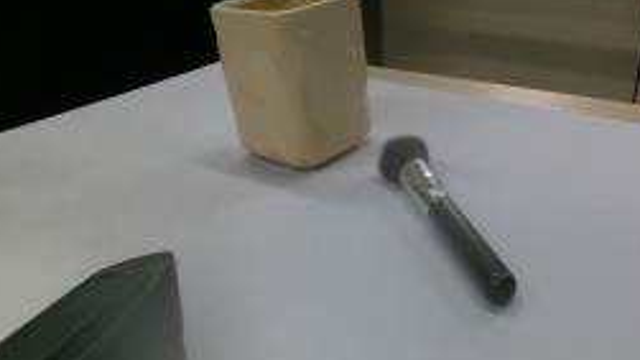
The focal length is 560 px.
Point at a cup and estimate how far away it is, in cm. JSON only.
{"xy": [291, 34], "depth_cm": 34.3}
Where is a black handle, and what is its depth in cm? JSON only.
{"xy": [498, 282], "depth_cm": 25.2}
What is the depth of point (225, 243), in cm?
32.0
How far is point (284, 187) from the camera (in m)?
0.376
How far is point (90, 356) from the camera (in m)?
0.062
